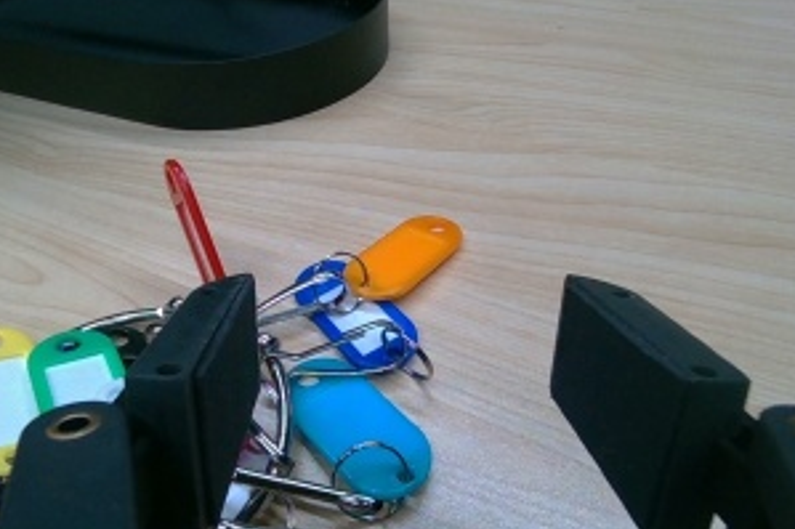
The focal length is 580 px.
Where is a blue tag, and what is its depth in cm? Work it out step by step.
Position in the image: (362, 437)
Edges: (327, 464), (386, 400)
Size in the image = √((386 - 327)² + (464 - 400)²) = 87 px
True size ≈ 2.2 cm
Depth = focal length · true size / size in the image = 580 · 2.2 / 87 = 14.7 cm
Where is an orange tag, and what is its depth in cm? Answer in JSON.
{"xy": [397, 261], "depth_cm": 18.0}
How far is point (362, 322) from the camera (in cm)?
16.4
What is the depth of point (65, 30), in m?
0.340
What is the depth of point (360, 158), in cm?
23.1
